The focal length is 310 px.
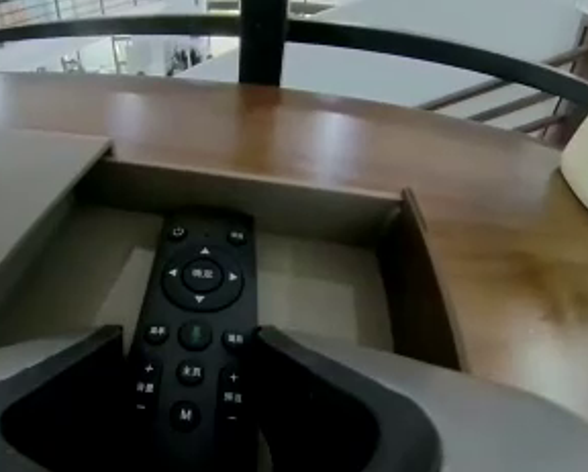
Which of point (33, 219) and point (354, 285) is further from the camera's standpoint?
point (354, 285)

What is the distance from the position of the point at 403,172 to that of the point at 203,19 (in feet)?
1.05

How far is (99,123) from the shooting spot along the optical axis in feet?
0.74

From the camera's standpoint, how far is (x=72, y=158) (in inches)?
4.22

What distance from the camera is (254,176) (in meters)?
0.13

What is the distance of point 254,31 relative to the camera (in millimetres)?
336

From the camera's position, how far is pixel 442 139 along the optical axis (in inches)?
10.96

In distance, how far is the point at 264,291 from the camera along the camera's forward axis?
134mm

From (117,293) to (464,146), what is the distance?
0.981ft

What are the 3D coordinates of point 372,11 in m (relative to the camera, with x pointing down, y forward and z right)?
(-1.141, 1.431, 0.494)

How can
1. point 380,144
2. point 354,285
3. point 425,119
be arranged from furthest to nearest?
point 425,119, point 380,144, point 354,285

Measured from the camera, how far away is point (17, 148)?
0.346 ft

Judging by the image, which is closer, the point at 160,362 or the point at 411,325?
the point at 160,362

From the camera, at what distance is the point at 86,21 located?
1.086ft

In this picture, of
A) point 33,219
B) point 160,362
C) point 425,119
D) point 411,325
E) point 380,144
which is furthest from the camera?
point 425,119

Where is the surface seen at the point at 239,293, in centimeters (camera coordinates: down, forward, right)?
(2.3, 12.1, -2.0)

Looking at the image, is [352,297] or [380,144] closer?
[352,297]

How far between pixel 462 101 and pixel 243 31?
184.2cm

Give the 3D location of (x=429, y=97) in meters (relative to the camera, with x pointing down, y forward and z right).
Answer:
(-0.775, 1.763, 0.846)

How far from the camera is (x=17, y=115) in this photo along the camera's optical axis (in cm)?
22.1

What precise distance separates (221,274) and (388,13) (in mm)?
1840

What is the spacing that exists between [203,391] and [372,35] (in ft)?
1.29

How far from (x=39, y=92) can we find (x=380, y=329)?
41.7 centimetres
